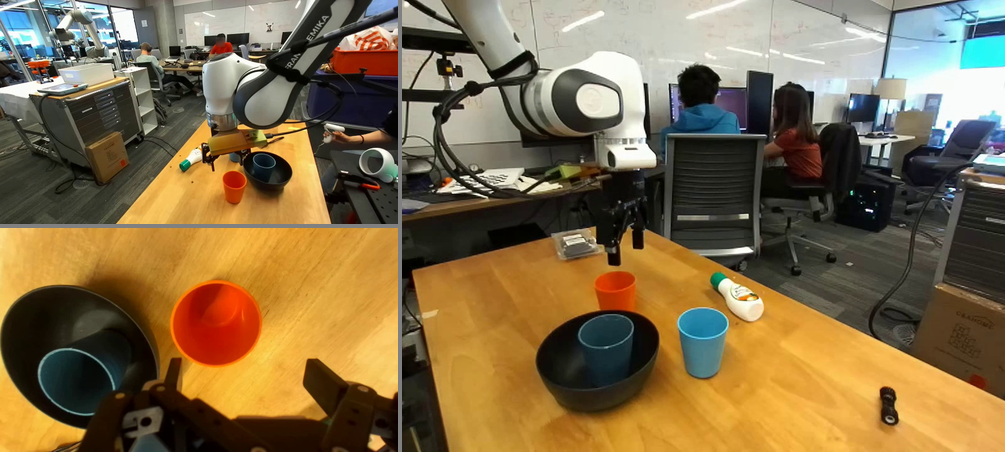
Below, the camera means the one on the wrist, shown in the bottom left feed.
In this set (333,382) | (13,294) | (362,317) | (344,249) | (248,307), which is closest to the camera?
(333,382)

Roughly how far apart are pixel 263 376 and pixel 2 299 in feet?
1.15

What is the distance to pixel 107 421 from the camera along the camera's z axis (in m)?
0.09

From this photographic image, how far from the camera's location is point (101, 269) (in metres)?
0.27

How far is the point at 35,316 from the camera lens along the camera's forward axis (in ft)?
0.82

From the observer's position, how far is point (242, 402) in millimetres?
322

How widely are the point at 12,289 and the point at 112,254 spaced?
0.14 metres

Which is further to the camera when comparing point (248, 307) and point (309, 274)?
point (309, 274)

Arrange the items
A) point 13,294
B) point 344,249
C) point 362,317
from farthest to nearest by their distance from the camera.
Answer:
point 13,294 > point 362,317 > point 344,249

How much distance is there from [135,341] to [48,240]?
0.493 feet

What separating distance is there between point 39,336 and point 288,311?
29.5 centimetres

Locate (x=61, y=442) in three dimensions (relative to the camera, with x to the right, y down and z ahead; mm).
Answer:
(-232, 168, 381)

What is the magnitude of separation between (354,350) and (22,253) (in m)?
0.41

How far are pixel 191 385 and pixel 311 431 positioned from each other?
0.781ft

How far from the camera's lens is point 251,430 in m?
0.09

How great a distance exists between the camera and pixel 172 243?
25.1 centimetres

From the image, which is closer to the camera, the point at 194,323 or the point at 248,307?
the point at 248,307

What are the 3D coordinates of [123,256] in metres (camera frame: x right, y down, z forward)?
(-0.087, -0.096, 0.260)

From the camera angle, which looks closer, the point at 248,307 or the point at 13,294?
the point at 248,307

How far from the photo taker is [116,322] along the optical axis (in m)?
0.29

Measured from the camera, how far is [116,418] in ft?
0.30

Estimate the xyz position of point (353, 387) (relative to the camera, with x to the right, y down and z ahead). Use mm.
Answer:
(79, 24, 117)

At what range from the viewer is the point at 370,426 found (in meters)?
0.08
